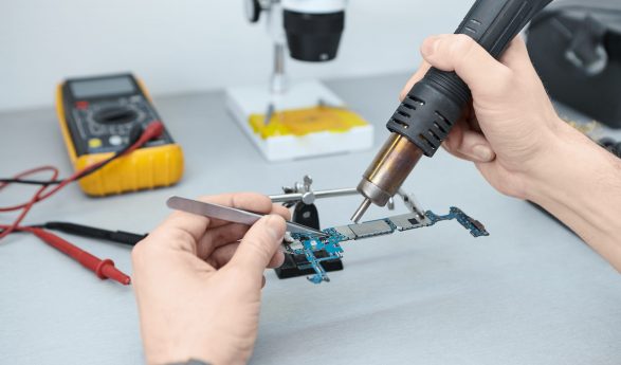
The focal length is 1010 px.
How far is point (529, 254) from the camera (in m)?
0.862
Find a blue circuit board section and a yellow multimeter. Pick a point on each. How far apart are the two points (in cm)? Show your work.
Blue circuit board section: pixel (368, 232), depth ≈ 76.5 cm
Yellow multimeter: pixel (110, 134), depth ≈ 95.3 cm
Offset in the image plane ≈ 24.7 cm
Depth offset = 95.3 − 76.5 = 18.8 cm
Total distance = √(offset in the image plane² + depth offset²) = √(24.7² + 18.8²) = 31.0 cm
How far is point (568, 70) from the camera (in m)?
1.115
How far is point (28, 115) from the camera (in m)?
1.123
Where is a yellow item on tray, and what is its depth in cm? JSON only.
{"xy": [306, 122], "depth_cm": 104.6}
